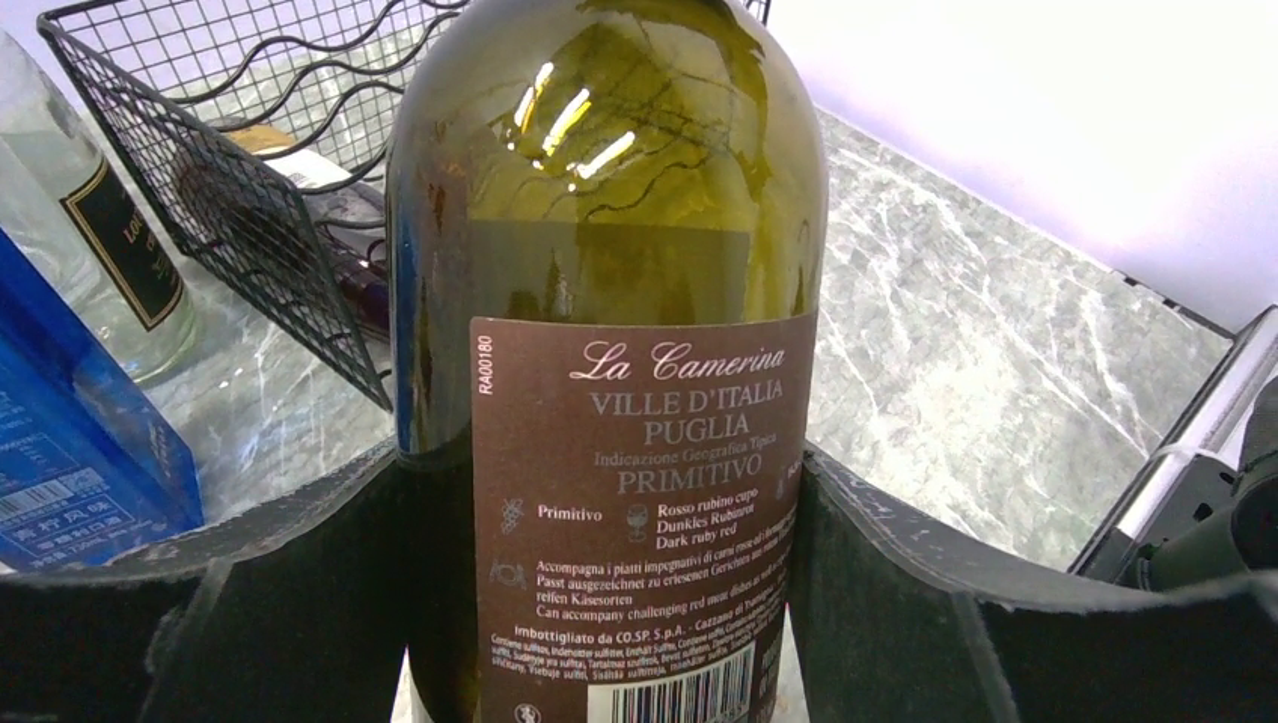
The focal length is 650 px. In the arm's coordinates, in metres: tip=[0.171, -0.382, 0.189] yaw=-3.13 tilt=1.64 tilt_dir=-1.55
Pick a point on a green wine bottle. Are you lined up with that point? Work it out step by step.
Green wine bottle: at (605, 173)
Where the gripper would land if it went straight down: (610, 441)
Offset right in the picture: about -0.005 m
Offset up in the picture: about -0.011 m, after correcting for the viewing angle (in raw pixels, the point is above the landing spot)
Picture right, in the arm's axes = (cos(yaw), sin(yaw)) = (cos(-3.13), sin(-3.13)) = (-1.000, -0.012)
Picture up, in the arm's axes = (-sin(yaw), cos(yaw)) = (0.012, -1.000)
Move = offset right * picture right + offset up * picture up = -0.005 * (-1.000, -0.012) + (-0.011) * (0.012, -1.000) = (0.005, 0.011) m
Goal = tip + move = (0.171, -0.382) + (0.005, 0.011) = (0.176, -0.371) m
Distance to move = sqrt(0.005^2 + 0.011^2) = 0.012 m
Lined up (within 0.02 m)? 0.012 < 0.02, so yes
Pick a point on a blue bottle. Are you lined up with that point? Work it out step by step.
Blue bottle: at (100, 488)
Where the gripper would land if it went straight down: (610, 441)
Offset right in the picture: about -0.189 m
Offset up in the picture: about 0.042 m, after correcting for the viewing angle (in raw pixels, the point is below the landing spot)
Picture right, in the arm's axes = (cos(yaw), sin(yaw)) = (cos(-3.13), sin(-3.13)) = (-1.000, -0.012)
Picture up, in the arm's axes = (-sin(yaw), cos(yaw)) = (0.012, -1.000)
Move = offset right * picture right + offset up * picture up = -0.189 * (-1.000, -0.012) + 0.042 * (0.012, -1.000) = (0.190, -0.040) m
Goal = tip + move = (0.171, -0.382) + (0.190, -0.040) = (0.361, -0.422) m
Distance to move = sqrt(0.190^2 + (-0.040)^2) = 0.194 m
Lined up (within 0.02 m)? 0.194 >= 0.02, so no
